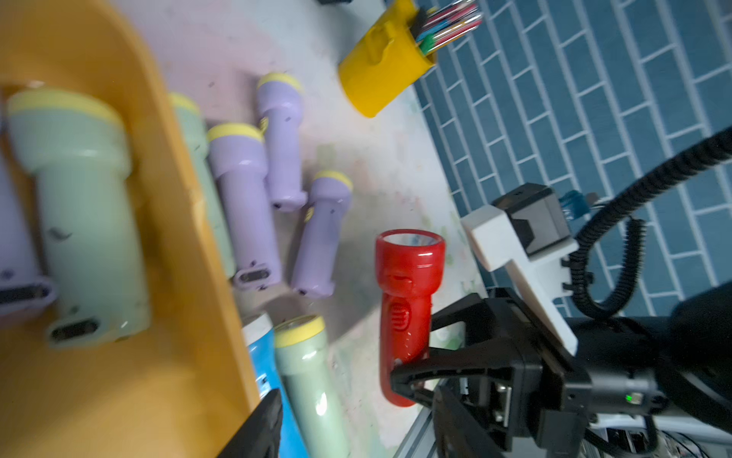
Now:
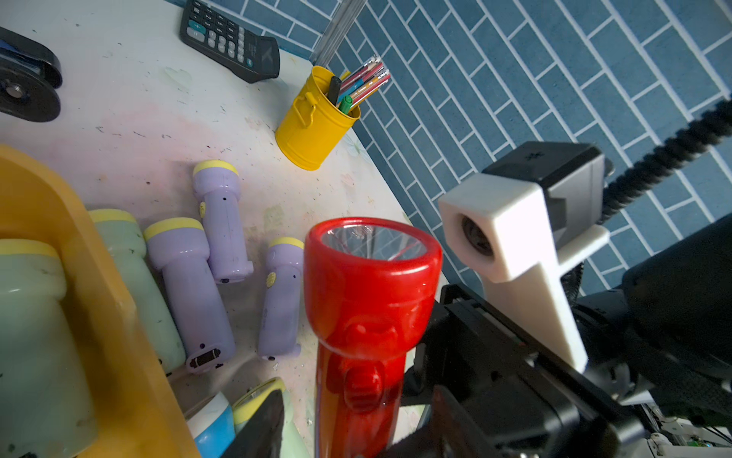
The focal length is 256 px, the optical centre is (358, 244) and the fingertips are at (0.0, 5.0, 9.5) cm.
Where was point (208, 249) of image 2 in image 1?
[266, 168]
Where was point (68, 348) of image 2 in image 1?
[129, 229]
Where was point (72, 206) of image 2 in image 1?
[154, 79]
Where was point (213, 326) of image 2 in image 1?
[264, 247]
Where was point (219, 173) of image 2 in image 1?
[286, 89]
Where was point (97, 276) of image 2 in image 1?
[169, 160]
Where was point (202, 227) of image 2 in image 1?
[263, 143]
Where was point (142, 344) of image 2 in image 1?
[209, 238]
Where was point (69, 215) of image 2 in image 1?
[150, 88]
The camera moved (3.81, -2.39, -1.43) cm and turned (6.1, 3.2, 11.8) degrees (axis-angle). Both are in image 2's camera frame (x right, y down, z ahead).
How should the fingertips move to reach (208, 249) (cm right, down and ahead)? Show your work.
In image 1: (266, 168)
Lens distortion: small
With the camera's turn undone = (266, 168) rotated by (-6.1, -3.2, -11.8) degrees = (241, 217)
Parallax in x = 241 − 208 = 33 px
Pixels from centre = 241 − 358 = -117 px
Depth = (focal length × move right − pixels from centre × move ahead) ÷ parallax = (256 × 3.81 − (-117) × (-1.43)) ÷ 33 = (975.36 − 167.31) ÷ 33 = 808.05 ÷ 33 = 24.5 cm
Right of the camera = (x − centre x) × depth ÷ focal length = (208 − 358) × 24.5 ÷ 256 = -14.4 cm
Down from the camera = (y − centre y) × depth ÷ focal length = (249 − 244) × 24.5 ÷ 256 = 0.5 cm
Offset = (right, down, depth) − fingertips = (-14.4, 0.5, 24.5) − (0.0, 5.0, 9.5) = (-14.4, -4.5, 15.0) cm
Is that point where the fingertips would close? no
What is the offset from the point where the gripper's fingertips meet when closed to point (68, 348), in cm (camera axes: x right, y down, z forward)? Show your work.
In image 1: (129, 229)
Lens distortion: small, but non-square pixels can throw off triangulation
Depth ≈ 15.2 cm
Right of the camera ≈ -17.2 cm
Down from the camera ≈ 5.7 cm
Offset = (right, down, depth) − fingertips = (-17.2, 5.7, 15.2) − (0.0, 5.0, 9.5) = (-17.2, 0.7, 5.7) cm
Is that point where the fingertips would close? no
